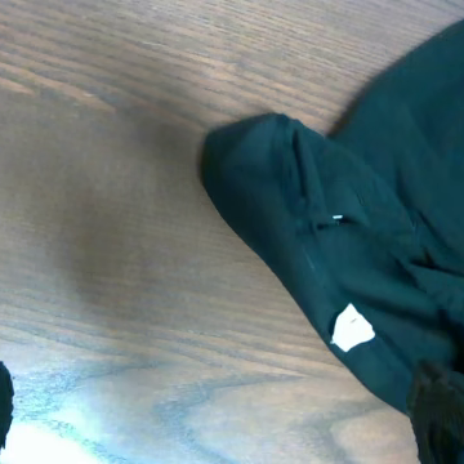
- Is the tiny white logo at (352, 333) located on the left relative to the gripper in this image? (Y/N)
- N
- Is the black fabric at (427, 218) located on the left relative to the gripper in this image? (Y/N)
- N
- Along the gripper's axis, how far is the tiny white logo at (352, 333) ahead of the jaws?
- 16.8 centimetres
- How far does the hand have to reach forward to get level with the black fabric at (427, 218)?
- 25.7 centimetres
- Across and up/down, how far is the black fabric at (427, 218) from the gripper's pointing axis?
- right by 19.3 centimetres, down by 7.4 centimetres
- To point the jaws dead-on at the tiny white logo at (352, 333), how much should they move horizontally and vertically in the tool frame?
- right by 10.8 centimetres, down by 12.5 centimetres
